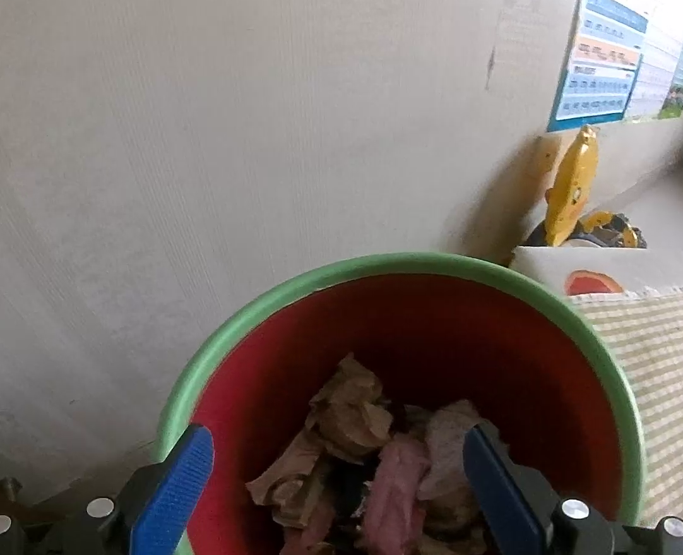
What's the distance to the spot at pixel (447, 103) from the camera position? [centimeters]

The depth is 41.5 centimeters.

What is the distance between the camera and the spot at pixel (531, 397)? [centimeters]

Approximately 22.2 centimeters.

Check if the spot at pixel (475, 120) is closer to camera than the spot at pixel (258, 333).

Nope

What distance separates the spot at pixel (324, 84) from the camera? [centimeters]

Maybe 32.0 centimeters.

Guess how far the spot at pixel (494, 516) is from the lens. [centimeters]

About 7.8 centimeters from the camera.

